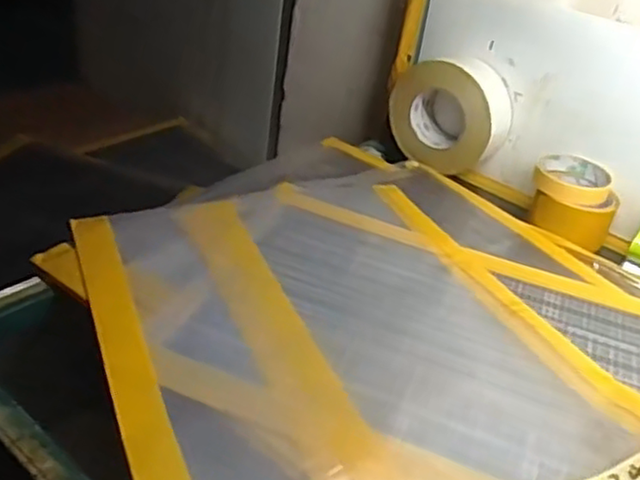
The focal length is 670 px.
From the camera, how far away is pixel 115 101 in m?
1.64

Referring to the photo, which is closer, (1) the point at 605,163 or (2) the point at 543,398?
(2) the point at 543,398

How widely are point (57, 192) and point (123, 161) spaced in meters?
0.21

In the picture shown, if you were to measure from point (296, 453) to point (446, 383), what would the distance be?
0.14 metres

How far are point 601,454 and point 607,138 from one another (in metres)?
0.43

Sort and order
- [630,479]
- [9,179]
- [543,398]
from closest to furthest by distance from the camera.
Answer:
[630,479] < [543,398] < [9,179]

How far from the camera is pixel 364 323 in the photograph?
58.4cm

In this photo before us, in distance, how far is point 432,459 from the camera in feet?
1.55

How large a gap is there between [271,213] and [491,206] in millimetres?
280

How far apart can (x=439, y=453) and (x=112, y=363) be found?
0.25 metres

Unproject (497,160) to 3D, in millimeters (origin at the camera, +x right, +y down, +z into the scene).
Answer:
(230, -103, 865)

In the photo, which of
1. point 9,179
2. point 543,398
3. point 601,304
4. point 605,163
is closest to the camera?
point 543,398

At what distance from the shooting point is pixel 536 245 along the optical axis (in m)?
0.74

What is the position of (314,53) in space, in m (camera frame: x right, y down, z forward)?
(-0.009, -0.307, 1.102)

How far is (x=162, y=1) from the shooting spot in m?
1.58

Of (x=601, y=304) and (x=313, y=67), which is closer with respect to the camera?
(x=601, y=304)

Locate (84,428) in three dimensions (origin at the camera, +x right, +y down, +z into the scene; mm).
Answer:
(-237, 190, 672)

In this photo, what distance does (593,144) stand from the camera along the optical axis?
2.591ft

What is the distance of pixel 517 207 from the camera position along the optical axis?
836mm

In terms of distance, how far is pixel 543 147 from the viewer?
2.705 feet

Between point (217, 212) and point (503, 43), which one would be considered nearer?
point (217, 212)

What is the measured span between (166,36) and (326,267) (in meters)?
1.17

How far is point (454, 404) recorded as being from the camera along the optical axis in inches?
20.31
